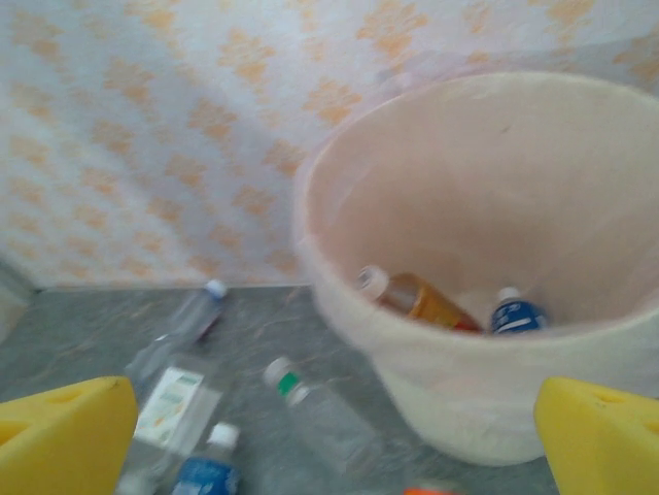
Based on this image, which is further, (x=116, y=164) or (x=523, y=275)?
(x=116, y=164)

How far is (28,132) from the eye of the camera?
0.51m

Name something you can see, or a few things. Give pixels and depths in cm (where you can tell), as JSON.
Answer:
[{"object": "blue-label bottle", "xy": [515, 315], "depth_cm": 44.7}, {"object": "orange bottle", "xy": [422, 299], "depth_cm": 38.3}, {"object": "green band", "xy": [288, 383]}]

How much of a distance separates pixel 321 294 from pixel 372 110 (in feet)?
0.61

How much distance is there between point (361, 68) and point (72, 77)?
1.055 ft

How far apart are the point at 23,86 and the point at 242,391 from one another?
453 millimetres

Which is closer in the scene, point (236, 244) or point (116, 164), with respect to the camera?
point (116, 164)

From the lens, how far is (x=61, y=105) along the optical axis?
0.47 m

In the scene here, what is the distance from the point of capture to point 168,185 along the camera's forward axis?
0.54m

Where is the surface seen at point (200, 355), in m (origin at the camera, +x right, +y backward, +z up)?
(-0.197, -0.593, -0.164)

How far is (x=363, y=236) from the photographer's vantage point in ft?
1.31

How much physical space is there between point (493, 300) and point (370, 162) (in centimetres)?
26.9

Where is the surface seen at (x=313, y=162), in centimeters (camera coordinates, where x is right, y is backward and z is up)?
(-1.6, -32.0, 6.5)

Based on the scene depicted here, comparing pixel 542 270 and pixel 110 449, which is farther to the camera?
pixel 542 270

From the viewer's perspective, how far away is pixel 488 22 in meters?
0.34

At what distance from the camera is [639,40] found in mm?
331

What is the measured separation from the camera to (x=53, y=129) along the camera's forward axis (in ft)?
1.65

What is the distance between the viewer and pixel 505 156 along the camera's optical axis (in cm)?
39.2
